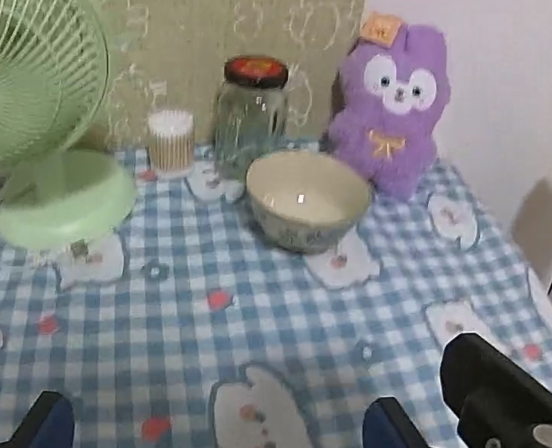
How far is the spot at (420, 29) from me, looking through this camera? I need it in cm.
Depth: 53.2 centimetres.
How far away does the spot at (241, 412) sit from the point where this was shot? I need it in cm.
It's 34.1 centimetres away.
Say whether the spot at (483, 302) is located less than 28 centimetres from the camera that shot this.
no
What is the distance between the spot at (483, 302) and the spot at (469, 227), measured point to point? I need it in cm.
11.3 centimetres or so.
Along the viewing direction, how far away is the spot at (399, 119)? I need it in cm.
53.1 centimetres.
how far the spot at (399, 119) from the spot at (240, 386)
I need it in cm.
Close to 35.5 centimetres.
